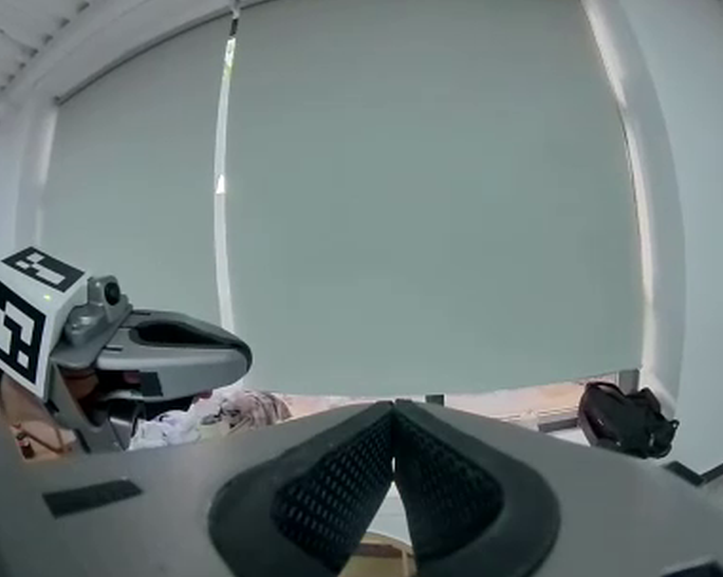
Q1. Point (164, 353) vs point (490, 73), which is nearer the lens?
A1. Point (164, 353) is nearer the lens.

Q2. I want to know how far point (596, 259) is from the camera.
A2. 0.930 m.

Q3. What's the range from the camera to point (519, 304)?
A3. That's 1.012 m.

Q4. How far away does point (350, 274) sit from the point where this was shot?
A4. Around 1.126 m.

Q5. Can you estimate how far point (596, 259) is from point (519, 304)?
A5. I'd say 0.390 m.

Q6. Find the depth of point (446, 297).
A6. Depth: 1.063 m.

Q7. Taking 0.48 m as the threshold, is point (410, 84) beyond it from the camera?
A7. yes

